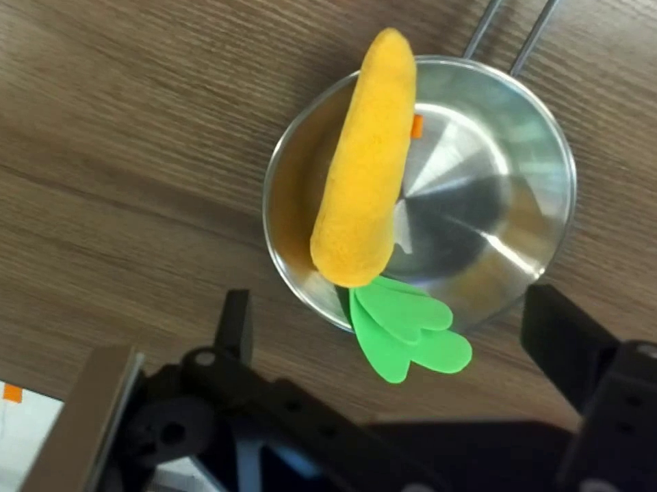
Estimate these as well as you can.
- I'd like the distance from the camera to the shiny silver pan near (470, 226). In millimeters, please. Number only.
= 251
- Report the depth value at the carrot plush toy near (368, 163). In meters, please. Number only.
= 0.177
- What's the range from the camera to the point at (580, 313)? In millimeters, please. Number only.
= 141
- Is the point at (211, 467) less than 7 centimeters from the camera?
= No.
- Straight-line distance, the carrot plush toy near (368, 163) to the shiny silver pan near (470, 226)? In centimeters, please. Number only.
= 9.4
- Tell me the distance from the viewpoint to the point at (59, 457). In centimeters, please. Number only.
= 8.2
